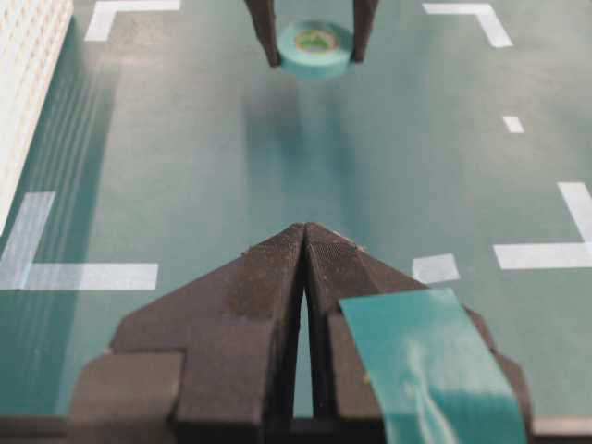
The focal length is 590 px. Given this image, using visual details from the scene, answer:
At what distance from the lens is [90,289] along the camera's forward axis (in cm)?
31.6

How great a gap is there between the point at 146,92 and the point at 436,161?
21.3 cm

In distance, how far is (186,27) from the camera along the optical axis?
1.610 ft

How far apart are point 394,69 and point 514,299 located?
0.217 metres

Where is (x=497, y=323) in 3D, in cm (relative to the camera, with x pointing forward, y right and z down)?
(31.3, 11.3, 5.6)

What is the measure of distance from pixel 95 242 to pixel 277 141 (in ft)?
0.454

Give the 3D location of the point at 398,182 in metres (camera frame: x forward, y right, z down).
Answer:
(0.380, 0.073, -0.023)

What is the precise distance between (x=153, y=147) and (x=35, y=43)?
0.351 feet

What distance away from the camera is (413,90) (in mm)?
445

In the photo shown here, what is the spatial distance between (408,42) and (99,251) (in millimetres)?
308

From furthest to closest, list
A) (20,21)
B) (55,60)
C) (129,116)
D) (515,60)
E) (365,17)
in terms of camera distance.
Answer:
(515,60), (55,60), (129,116), (20,21), (365,17)

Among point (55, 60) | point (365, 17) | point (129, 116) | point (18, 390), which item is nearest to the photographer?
point (18, 390)

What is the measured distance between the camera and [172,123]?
40.9cm

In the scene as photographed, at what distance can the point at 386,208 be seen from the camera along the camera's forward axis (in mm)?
364

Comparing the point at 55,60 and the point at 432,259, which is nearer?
the point at 432,259

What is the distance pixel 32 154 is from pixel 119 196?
0.073 meters

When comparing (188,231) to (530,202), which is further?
(530,202)

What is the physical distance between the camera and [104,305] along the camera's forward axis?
1.017 ft

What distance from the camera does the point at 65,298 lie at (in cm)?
31.2

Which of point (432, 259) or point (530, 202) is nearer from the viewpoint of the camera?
point (432, 259)

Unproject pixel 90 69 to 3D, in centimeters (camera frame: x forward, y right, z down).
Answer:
(44.6, -14.8, -11.3)

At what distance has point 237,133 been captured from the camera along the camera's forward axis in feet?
1.326

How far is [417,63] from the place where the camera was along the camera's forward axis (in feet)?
1.541
